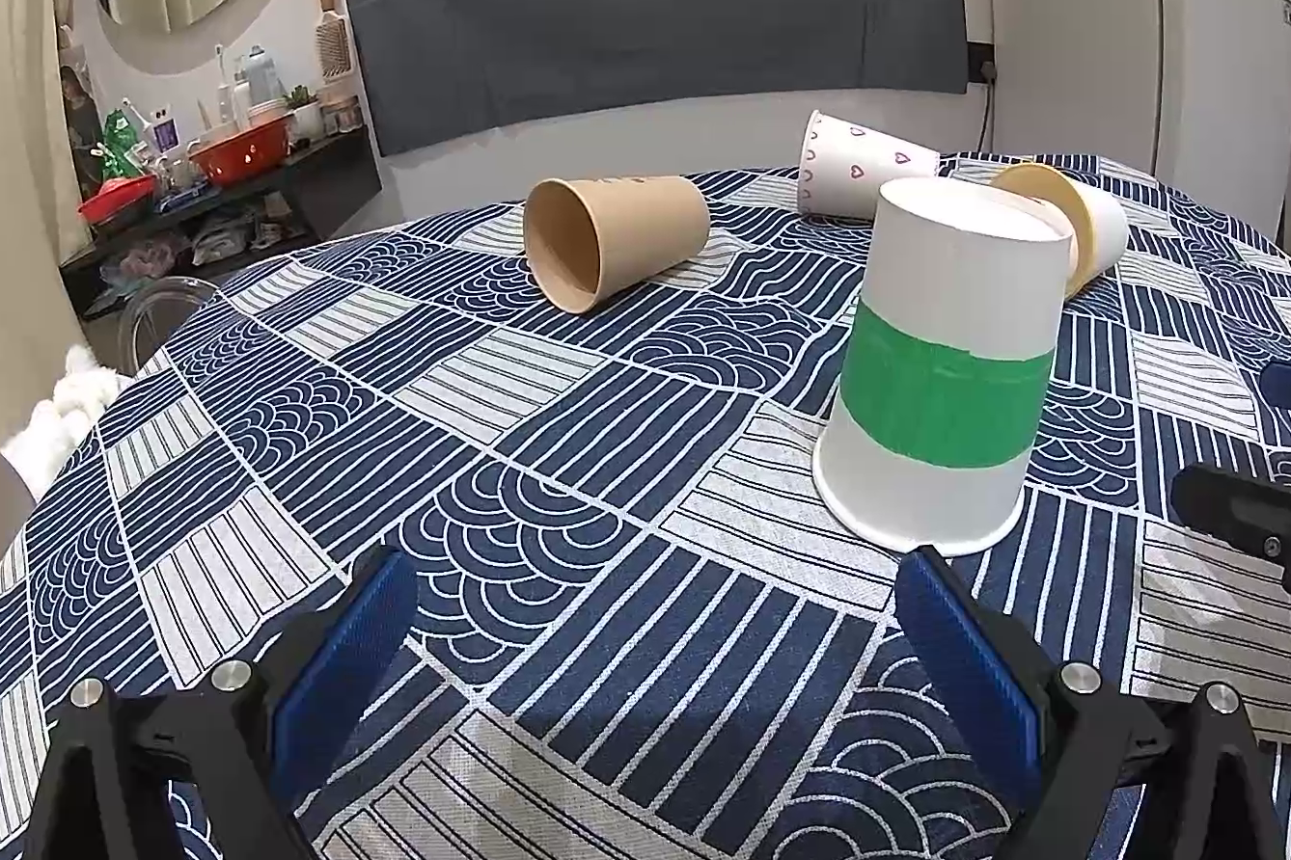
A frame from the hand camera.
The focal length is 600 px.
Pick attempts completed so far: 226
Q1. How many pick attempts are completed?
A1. 226 pick attempts have been completed so far.

Q2. Can you estimate how wide the brown cup at x=616, y=238 actually is? (in centimeters) Round it.
A2. 6

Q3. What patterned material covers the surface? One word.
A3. Tablecloth

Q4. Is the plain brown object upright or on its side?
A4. On its side

Q5. What's the biggest dimension of the brown cup at x=616, y=238? (in centimeters) Round it.
A5. 10

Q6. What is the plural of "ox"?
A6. Oxen

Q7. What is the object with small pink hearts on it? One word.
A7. Cup

